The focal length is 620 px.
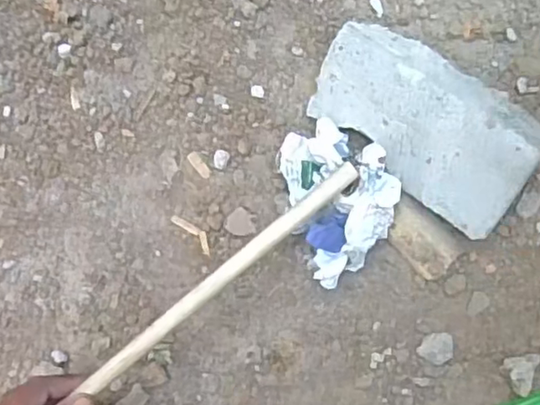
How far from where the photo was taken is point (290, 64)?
590mm

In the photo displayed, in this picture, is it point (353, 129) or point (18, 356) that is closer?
point (353, 129)

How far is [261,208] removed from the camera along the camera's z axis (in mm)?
589

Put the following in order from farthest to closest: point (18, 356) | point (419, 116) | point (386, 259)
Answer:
point (18, 356), point (386, 259), point (419, 116)

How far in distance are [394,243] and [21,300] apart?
1.196ft

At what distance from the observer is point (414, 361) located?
54.1 cm

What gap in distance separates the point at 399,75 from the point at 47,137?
34.5 centimetres

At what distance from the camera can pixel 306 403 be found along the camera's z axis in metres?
0.558

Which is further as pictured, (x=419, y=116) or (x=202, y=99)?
(x=202, y=99)

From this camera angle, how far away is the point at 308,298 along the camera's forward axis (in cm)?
57.1

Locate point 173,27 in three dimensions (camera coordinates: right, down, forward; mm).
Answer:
(-91, -170, 615)

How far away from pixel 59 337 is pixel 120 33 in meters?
0.298

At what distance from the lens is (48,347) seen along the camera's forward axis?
24.54 inches

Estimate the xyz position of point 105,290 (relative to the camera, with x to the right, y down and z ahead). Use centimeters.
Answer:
(-15.0, 8.2, 60.1)

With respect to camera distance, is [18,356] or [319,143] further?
[18,356]

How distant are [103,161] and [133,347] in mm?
193

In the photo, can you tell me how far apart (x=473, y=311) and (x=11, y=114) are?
478 mm

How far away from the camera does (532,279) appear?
531mm

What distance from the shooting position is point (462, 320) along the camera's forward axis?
0.538 meters

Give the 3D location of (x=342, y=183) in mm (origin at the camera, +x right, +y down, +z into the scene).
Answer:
(60, -15, 500)

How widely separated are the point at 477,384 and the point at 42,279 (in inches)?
16.47

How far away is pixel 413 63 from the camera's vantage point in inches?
19.79

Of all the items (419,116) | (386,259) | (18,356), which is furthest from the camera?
(18,356)
